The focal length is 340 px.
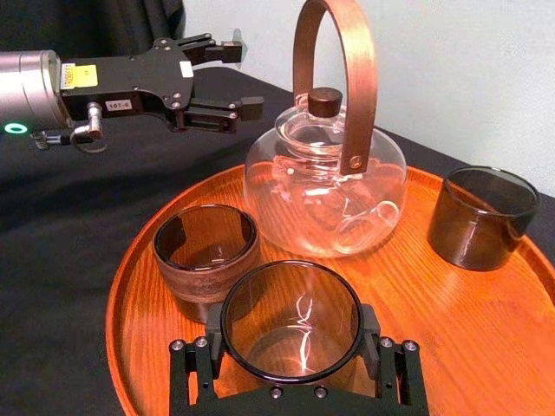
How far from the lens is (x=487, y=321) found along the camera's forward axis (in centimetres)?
23.5

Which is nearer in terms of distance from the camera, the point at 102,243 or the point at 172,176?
the point at 102,243

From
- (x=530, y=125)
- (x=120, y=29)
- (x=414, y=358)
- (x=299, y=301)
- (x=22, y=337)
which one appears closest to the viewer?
(x=414, y=358)

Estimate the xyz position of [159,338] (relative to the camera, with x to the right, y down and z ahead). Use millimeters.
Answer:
(-83, 87, 235)

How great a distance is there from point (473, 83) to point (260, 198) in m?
0.286

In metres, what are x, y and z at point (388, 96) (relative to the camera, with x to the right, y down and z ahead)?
(0.152, -0.162, 0.471)

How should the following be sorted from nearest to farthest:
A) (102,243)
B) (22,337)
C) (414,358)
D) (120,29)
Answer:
(414,358), (22,337), (102,243), (120,29)

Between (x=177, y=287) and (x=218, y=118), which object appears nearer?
(x=177, y=287)

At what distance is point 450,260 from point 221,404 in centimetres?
22.2

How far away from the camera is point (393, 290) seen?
26.0 centimetres

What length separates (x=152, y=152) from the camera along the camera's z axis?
465 mm

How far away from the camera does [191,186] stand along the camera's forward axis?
0.393 m

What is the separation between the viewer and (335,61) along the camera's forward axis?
1.716ft

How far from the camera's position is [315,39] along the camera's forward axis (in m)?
0.279

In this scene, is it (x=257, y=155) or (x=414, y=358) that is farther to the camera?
(x=257, y=155)

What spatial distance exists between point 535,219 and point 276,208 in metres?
0.251

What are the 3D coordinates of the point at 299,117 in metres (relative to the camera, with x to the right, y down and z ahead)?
(0.016, -0.078, 0.276)

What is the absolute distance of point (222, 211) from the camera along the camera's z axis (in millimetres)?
260

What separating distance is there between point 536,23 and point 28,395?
0.501 metres

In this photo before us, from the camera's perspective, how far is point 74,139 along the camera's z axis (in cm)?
25.3

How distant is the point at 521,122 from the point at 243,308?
35.4 centimetres

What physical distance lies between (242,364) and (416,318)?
0.142m

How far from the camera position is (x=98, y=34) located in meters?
0.855
